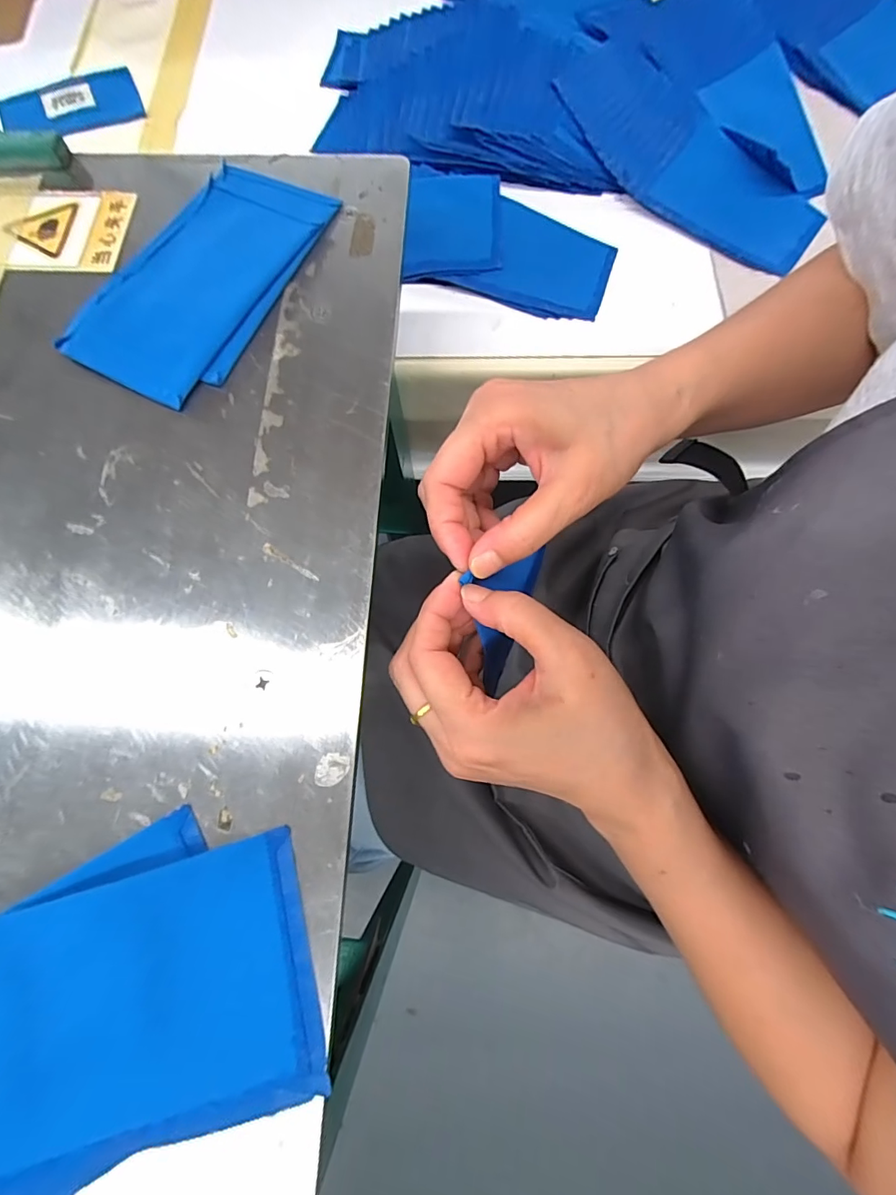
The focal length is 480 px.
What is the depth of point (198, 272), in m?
0.255
